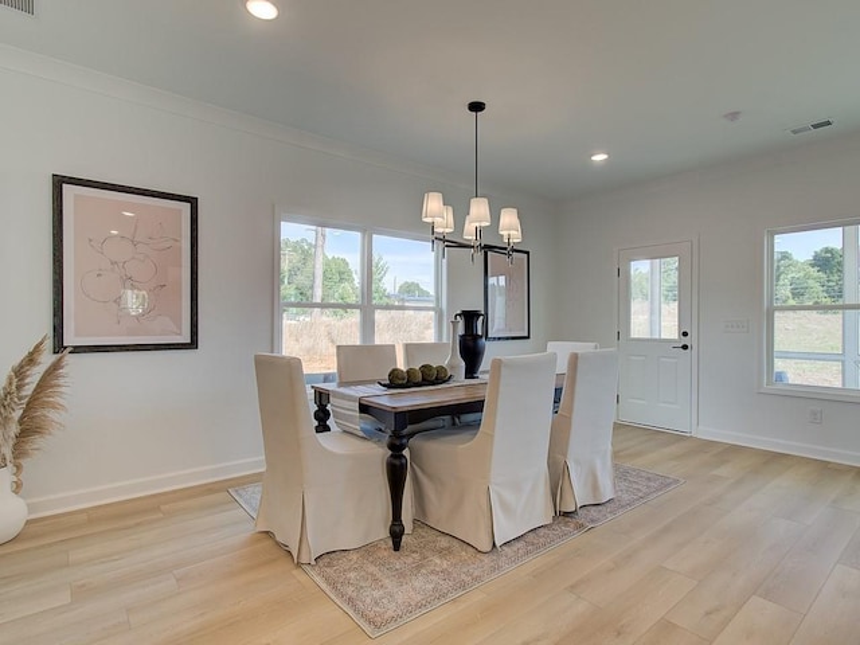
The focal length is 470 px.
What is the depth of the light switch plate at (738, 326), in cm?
448.8
